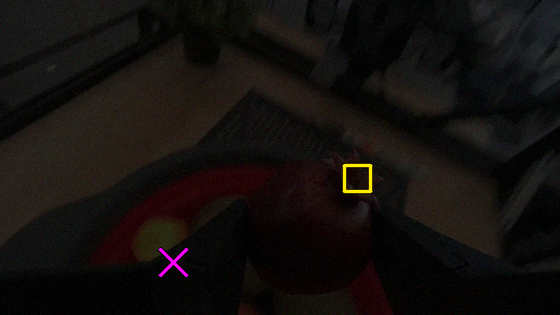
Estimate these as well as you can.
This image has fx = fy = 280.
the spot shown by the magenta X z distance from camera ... 2.4 inches
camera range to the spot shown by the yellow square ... 3.6 inches
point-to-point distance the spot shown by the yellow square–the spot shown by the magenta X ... 2.3 inches
